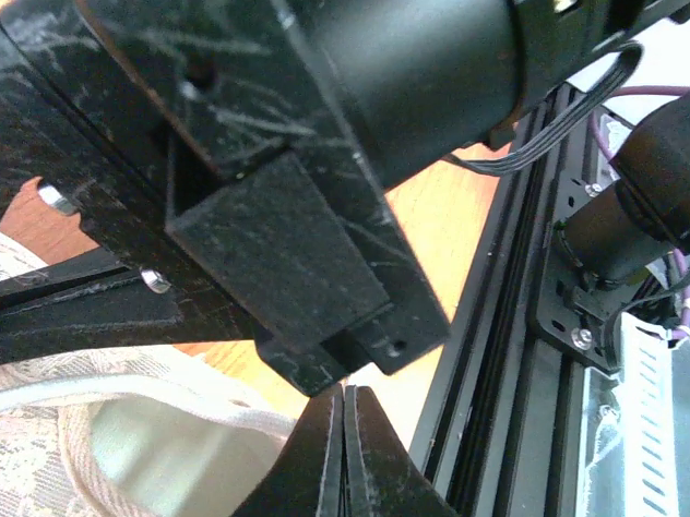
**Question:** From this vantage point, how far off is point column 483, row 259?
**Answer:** 321 mm

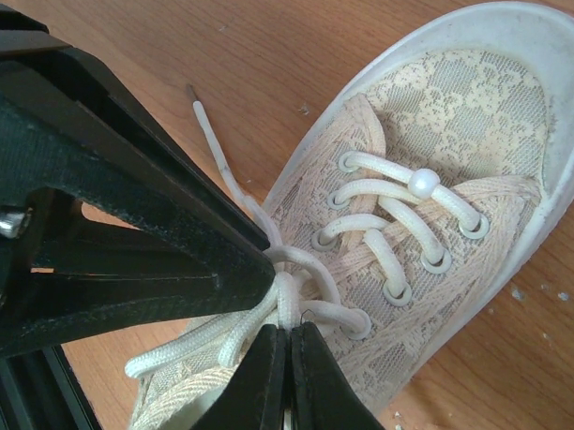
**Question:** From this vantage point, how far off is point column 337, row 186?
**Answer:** 135 mm

